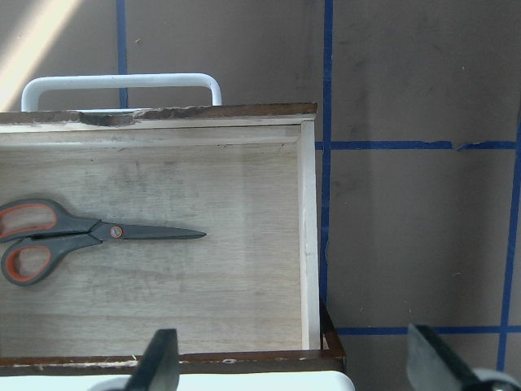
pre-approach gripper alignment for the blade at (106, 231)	left: 15.4 centimetres and up: 0.8 centimetres
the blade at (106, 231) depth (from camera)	34.0 centimetres
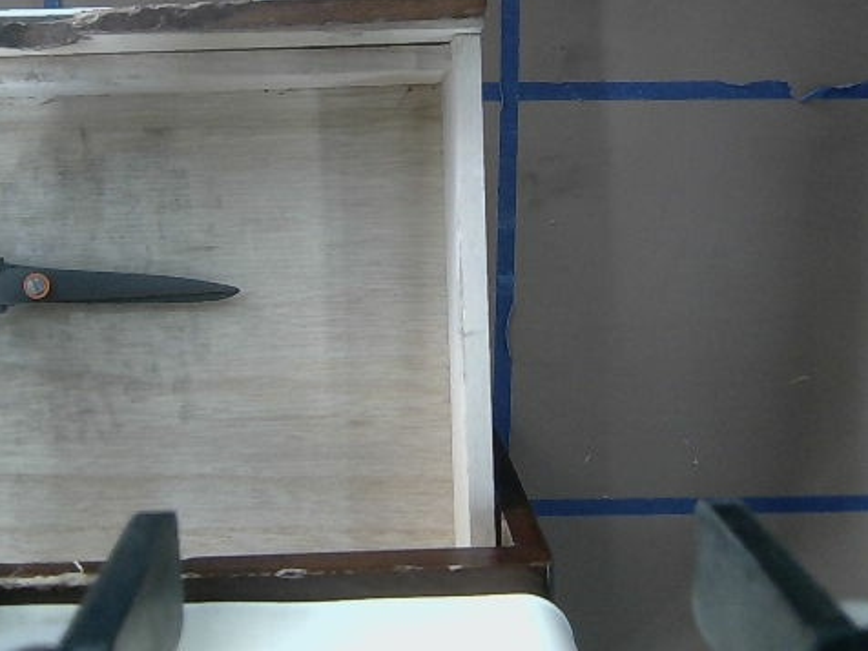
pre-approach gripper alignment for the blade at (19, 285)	left: 15.3 centimetres and up: 1.2 centimetres
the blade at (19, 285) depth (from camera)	33.9 centimetres
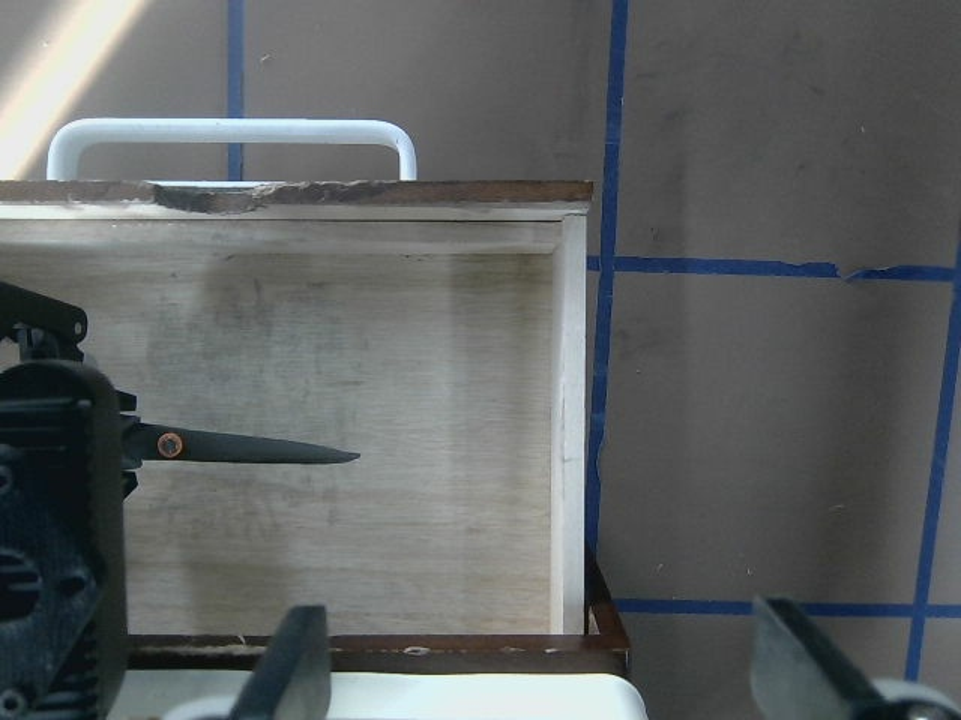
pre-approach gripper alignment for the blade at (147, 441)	left: 15.2 centimetres and up: 1.1 centimetres
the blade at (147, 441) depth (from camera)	28.9 centimetres
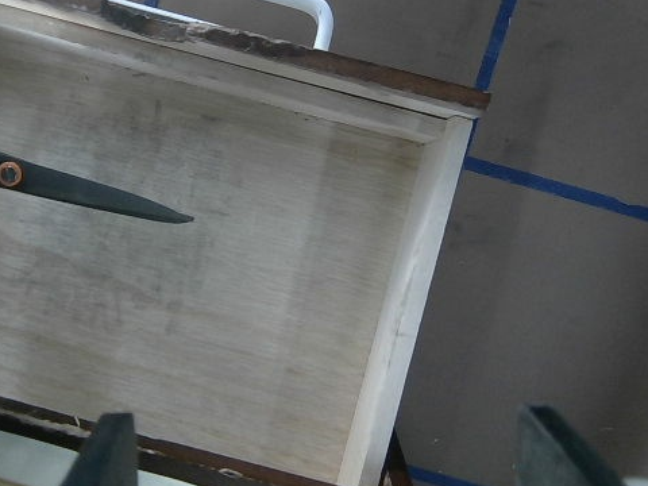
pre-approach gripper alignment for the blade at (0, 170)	left: 11.3 centimetres and up: 5.9 centimetres
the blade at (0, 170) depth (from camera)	22.8 centimetres
